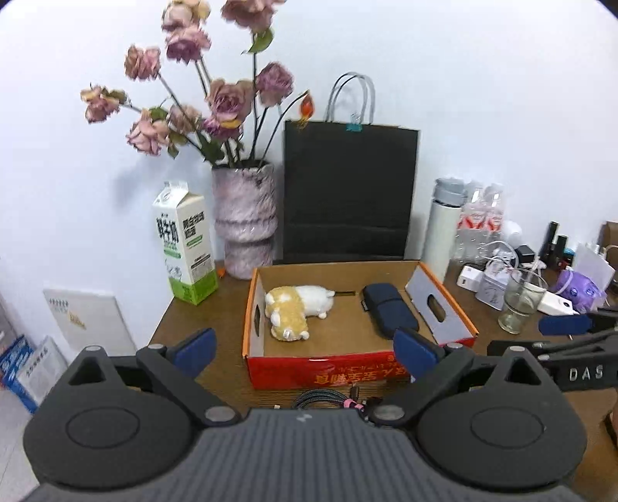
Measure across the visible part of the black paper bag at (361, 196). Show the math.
True span ≈ 25.0 cm
Edge pixels: (284, 191), (412, 200)
Span in the image = sqrt((412 - 284)^2 + (200 - 191)^2) = 128 px
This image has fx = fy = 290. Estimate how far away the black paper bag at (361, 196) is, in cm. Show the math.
Distance = focal length * true span / span in the image = 290 * 25.0 / 128 = 56.6 cm
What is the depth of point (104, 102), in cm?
35.0
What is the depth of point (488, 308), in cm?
52.4
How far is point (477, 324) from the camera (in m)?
0.482
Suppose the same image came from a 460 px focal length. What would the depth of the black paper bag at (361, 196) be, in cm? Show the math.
Distance = focal length * true span / span in the image = 460 * 25.0 / 128 = 89.8 cm
